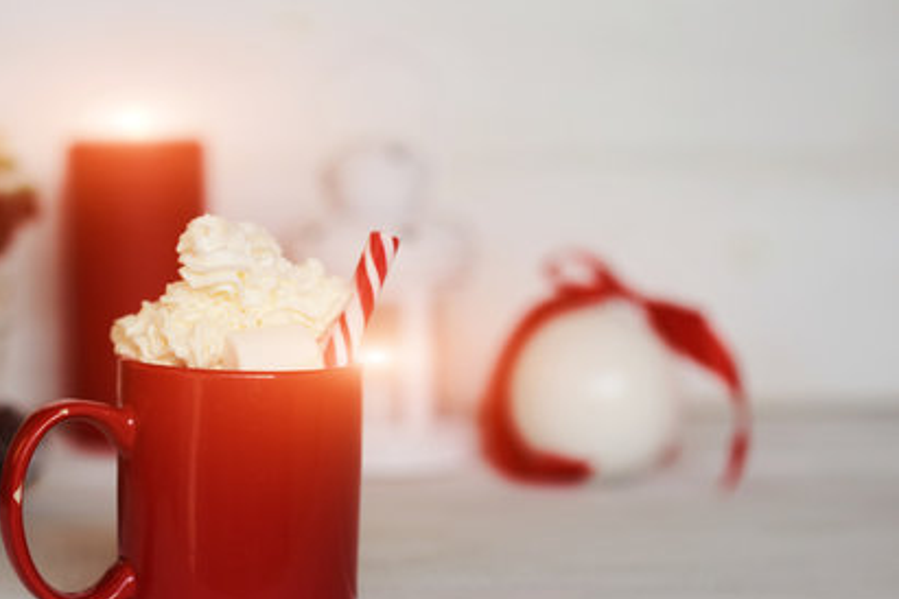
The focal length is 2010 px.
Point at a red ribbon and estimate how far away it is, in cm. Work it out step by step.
Location: (661, 322)
Edges: (482, 403), (722, 342)
Span in the image = sqrt((722 - 482)^2 + (403 - 342)^2) = 248 px
True span ≈ 11.5 cm
Depth = focal length * true span / span in the image = 2010 * 11.5 / 248 = 93.2 cm
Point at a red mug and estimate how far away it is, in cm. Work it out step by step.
Location: (217, 510)
Edges: (3, 488), (357, 523)
Span in the image = sqrt((357 - 3)^2 + (523 - 488)^2) = 356 px
True span ≈ 11.9 cm
Depth = focal length * true span / span in the image = 2010 * 11.9 / 356 = 67.2 cm
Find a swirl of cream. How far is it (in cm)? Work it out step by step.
Location: (226, 296)
Edges: (112, 333), (322, 267)
Span in the image = sqrt((322 - 112)^2 + (333 - 267)^2) = 220 px
True span ≈ 7.5 cm
Depth = focal length * true span / span in the image = 2010 * 7.5 / 220 = 68.5 cm
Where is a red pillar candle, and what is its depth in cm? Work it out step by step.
Location: (119, 243)
Edges: (73, 394), (149, 143)
Span in the image = sqrt((149 - 73)^2 + (394 - 143)^2) = 262 px
True span ≈ 12.4 cm
Depth = focal length * true span / span in the image = 2010 * 12.4 / 262 = 95.1 cm
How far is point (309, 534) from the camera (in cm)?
67.6
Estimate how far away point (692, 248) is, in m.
1.054
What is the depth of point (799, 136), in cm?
105.7
